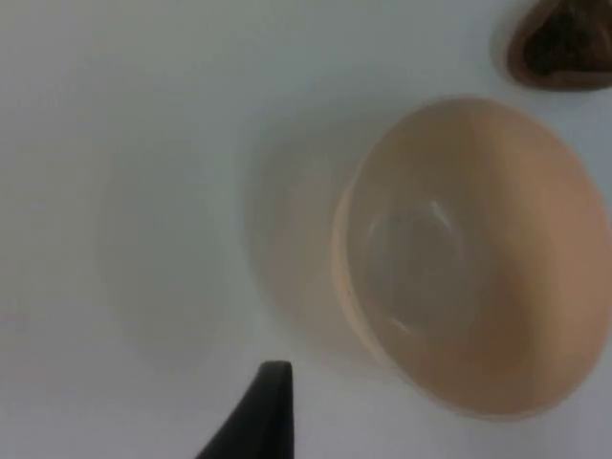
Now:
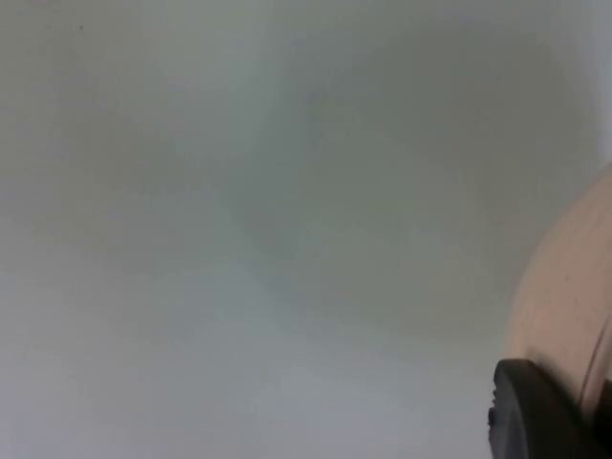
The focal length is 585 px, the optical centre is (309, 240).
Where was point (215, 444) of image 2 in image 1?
[337, 426]
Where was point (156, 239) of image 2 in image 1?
[302, 271]
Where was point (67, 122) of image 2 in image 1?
[254, 193]
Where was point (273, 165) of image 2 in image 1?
[373, 227]
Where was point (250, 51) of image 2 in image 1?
[359, 158]
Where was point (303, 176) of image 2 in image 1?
[391, 235]
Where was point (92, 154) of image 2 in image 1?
[266, 213]
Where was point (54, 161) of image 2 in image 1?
[244, 216]
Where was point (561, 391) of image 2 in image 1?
on the gripper
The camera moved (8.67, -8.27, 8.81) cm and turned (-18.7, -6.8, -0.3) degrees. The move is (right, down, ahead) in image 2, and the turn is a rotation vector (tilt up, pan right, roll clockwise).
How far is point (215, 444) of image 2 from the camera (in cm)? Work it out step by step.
Same point in image 1: (337, 426)
Lens distortion: small
Without the rotation = (337, 426) rotated by (18.7, 6.8, 0.3) degrees = (404, 230)
Disparity in y = 230 − 444 = -214 px
Pixels from centre = 230 − 240 = -10 px
Depth = (focal length × move down − pixels from centre × move ahead) ÷ disparity = (585 × (-8.27) − (-10) × 8.81) ÷ (-214) = (-4837.95 − (-88.1)) ÷ (-214) = -4749.85 ÷ (-214) = 22.2 cm
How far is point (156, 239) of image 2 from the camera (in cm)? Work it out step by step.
Same point in image 1: (302, 271)
Lens distortion: small
Without the rotation = (302, 271) rotated by (18.7, 6.8, 0.3) degrees = (374, 75)
Disparity in x = 374 − 156 = 218 px
Pixels from centre = 374 − 309 = 65 px
Depth = (focal length × move right − pixels from centre × move ahead) ÷ disparity = (585 × 8.67 − 65 × 8.81) ÷ 218 = (5071.95 − 572.65) ÷ 218 = 4499.3 ÷ 218 = 20.6 cm
